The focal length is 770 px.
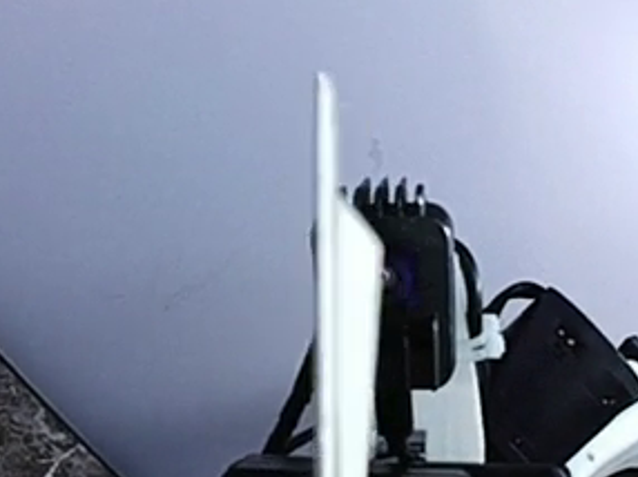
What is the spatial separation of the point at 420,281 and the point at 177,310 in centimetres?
58.8

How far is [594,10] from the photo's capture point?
2.206ft

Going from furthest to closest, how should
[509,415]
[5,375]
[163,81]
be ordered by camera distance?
[163,81] → [5,375] → [509,415]

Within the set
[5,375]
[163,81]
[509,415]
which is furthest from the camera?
[163,81]

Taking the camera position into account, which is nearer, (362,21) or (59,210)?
(362,21)

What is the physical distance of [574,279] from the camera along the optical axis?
27.17 inches

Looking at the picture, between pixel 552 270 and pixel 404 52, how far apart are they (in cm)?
24.6

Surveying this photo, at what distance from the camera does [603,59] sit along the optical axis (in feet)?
2.211

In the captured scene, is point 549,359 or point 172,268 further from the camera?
point 172,268

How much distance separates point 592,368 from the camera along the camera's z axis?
26.7 cm

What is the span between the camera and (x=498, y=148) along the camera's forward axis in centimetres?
69.6

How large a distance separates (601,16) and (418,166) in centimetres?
22.8

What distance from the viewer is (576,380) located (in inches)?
10.56

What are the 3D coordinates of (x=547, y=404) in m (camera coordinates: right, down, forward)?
(0.085, 0.060, 0.269)

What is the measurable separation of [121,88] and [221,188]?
5.89 inches

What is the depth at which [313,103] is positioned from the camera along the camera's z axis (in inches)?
28.40

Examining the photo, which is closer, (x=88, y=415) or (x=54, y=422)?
(x=54, y=422)

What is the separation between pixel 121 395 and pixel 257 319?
0.170 metres

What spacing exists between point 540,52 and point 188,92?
0.340 meters

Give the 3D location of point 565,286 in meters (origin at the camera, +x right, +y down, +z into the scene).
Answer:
(0.231, 0.042, 0.692)

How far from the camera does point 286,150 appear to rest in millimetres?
728

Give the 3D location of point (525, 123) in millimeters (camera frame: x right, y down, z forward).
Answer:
(190, -108, 690)

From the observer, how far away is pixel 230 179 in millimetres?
739
